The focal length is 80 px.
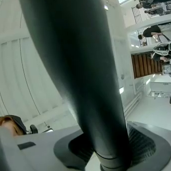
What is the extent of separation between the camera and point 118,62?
2.842m

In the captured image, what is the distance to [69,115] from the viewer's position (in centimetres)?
194.9

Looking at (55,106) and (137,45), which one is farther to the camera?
(137,45)

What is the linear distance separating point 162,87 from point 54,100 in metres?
5.393

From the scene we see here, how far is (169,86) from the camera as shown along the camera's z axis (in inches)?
102.56

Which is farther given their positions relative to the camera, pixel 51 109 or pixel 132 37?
pixel 132 37

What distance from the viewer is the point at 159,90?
3.296 metres

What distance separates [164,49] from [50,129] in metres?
3.314

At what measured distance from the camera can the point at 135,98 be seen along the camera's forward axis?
121.56 inches

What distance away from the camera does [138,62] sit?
3.165 meters

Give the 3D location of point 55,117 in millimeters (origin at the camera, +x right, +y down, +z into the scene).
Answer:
(-739, 738, 1777)

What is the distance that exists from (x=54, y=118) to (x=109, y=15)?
161.48 inches

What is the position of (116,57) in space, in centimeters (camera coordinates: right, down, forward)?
(121.2, -115.0, 277.9)

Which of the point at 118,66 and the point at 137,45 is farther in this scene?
the point at 137,45

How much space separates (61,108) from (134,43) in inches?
169.30

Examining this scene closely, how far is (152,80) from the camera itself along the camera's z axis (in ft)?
14.871

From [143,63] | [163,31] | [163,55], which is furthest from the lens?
[143,63]

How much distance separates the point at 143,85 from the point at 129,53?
2392 millimetres

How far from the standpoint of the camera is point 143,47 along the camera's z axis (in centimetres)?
231.8

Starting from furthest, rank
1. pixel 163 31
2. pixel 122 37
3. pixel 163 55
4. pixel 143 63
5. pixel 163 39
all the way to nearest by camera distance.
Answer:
1. pixel 143 63
2. pixel 122 37
3. pixel 163 39
4. pixel 163 31
5. pixel 163 55

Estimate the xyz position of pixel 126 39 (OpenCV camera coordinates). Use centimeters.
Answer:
(164.5, -208.0, 266.4)

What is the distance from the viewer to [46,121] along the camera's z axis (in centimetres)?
168.3

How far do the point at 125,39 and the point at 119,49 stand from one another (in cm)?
55.7
